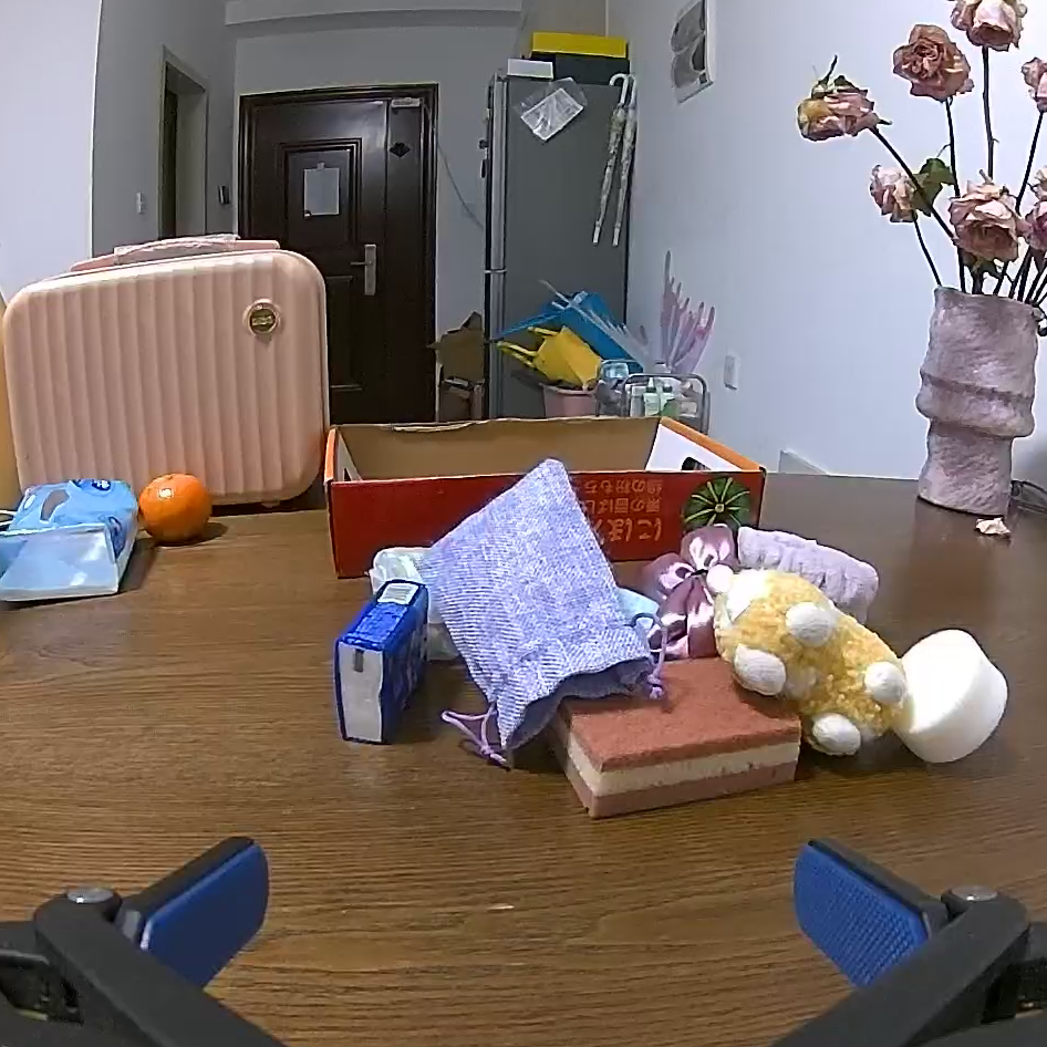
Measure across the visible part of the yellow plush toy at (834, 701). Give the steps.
Physical size ≈ 5.9 cm
Edges: (818, 749), (861, 624)
Size in the image = √((861 - 818)² + (749 - 624)²) = 132 px
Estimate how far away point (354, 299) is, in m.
4.487
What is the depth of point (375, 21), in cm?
368.5
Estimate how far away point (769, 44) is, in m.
1.541
